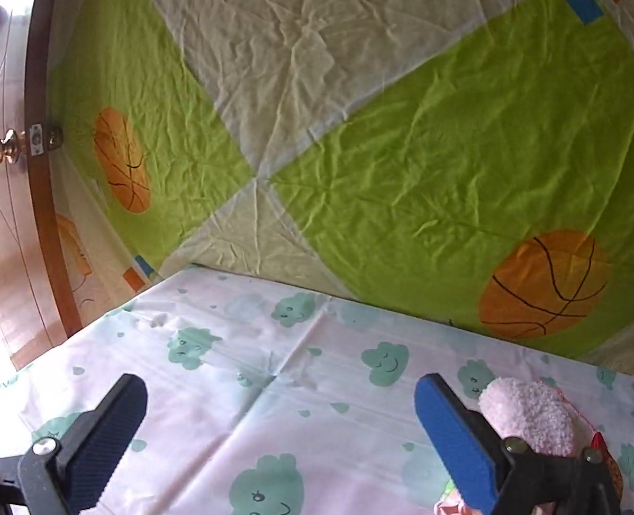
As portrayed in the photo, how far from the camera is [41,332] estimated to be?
0.532 m

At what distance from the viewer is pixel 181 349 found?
0.900 feet

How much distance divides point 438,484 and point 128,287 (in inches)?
22.49

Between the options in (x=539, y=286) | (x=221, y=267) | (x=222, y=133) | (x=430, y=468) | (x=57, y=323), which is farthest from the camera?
(x=57, y=323)

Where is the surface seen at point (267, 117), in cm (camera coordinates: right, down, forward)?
(-4.5, -13.8, 29.3)

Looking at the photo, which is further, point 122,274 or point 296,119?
point 122,274

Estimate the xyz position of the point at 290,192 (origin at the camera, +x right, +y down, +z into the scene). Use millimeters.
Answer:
(-26, -65, 320)

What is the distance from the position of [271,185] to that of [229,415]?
221 millimetres

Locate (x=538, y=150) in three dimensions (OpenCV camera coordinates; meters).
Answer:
(0.193, -0.095, 0.221)

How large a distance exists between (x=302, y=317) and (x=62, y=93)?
564 mm

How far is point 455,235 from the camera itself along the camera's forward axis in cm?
28.0

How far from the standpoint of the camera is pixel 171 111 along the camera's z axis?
326 millimetres

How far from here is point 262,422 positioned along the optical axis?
0.211 m

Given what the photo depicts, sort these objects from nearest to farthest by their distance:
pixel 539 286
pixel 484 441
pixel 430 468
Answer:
1. pixel 484 441
2. pixel 430 468
3. pixel 539 286

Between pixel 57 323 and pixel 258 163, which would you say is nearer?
pixel 258 163

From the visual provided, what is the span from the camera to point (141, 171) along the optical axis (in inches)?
15.25

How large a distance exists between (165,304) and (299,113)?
254mm

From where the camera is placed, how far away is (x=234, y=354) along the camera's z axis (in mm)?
278

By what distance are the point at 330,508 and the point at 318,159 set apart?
0.921 ft

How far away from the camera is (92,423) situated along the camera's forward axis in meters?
0.064

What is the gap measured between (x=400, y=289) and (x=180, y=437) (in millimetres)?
250

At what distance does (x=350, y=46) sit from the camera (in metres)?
0.242

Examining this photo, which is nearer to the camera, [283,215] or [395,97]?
[395,97]
